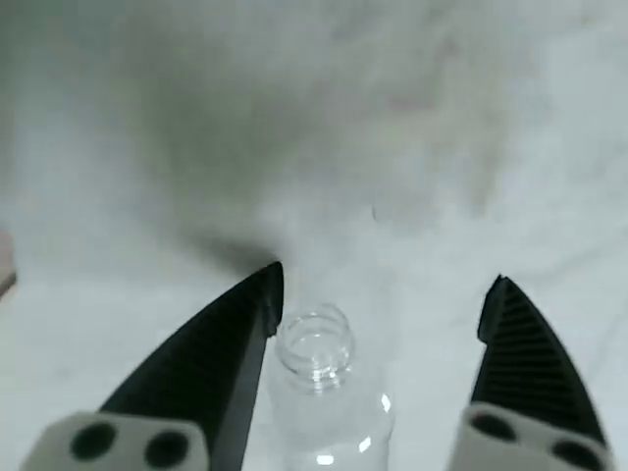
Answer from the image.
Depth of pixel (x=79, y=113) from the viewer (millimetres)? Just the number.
124
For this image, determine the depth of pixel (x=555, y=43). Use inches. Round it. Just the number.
6
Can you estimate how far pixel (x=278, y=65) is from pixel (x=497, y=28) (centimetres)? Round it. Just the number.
7
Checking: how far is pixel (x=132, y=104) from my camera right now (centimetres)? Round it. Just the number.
13
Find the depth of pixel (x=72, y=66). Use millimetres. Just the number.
117
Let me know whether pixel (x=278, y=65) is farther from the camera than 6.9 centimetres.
Yes
